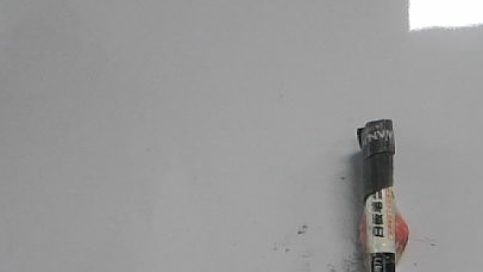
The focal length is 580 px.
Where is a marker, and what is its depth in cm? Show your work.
Position in the image: (384, 233)
Opposite edges: (360, 232), (407, 231)
Size in pixels = sqrt((407 - 360)^2 + (232 - 231)^2) = 47 px
Physical size ≈ 2.9 cm
Depth = focal length * physical size / size in pixels = 580 * 2.9 / 47 = 35.8 cm
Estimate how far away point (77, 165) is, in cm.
37.8
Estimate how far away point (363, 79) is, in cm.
38.3
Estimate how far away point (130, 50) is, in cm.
39.6
